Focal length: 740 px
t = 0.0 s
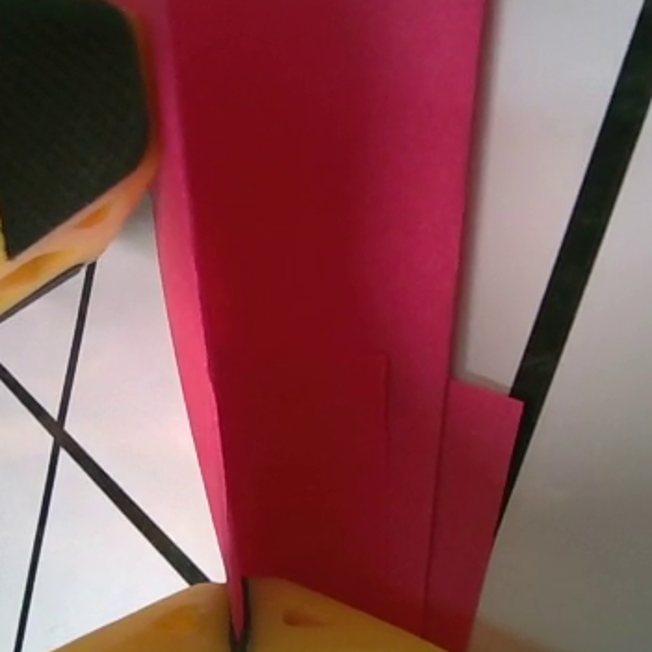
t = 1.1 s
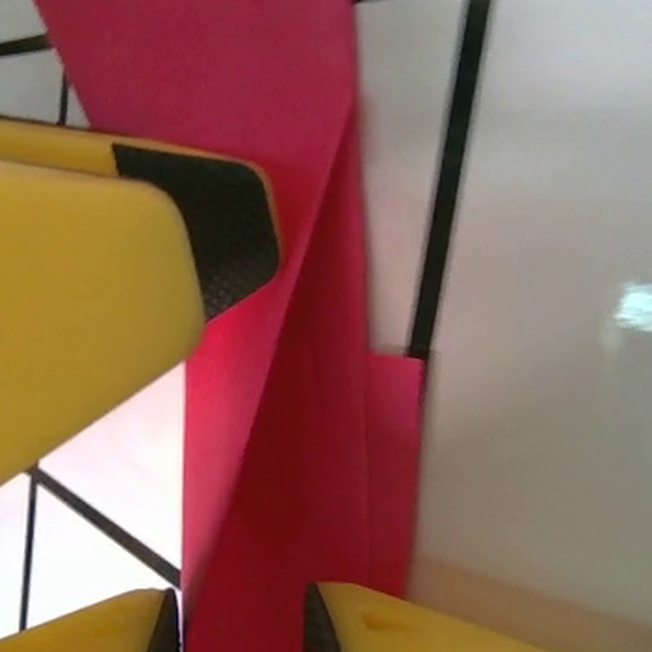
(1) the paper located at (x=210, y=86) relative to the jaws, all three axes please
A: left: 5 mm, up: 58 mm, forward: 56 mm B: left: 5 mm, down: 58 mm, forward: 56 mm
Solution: A
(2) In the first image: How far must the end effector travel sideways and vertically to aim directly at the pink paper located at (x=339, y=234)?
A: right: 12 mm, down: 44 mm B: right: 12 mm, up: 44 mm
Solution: B
